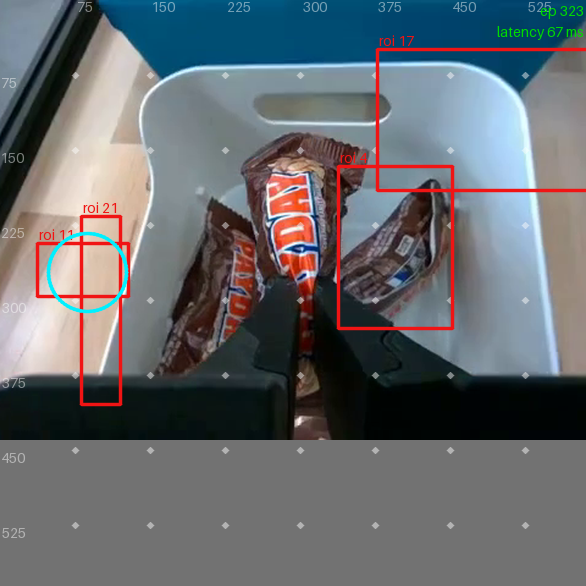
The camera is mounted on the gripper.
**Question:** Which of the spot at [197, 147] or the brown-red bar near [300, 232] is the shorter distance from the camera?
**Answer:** the brown-red bar near [300, 232]

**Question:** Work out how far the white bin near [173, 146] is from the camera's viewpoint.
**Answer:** around 0.170 m

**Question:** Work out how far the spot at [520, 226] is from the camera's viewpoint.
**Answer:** around 0.123 m

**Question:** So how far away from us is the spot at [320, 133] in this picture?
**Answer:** around 0.181 m

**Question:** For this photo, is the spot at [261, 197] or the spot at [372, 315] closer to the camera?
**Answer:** the spot at [372, 315]

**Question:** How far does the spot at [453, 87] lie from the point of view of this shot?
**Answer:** around 0.147 m

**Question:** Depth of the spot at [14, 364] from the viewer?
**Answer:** around 0.197 m

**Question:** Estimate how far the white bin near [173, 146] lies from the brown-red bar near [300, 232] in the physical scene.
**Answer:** around 0.089 m

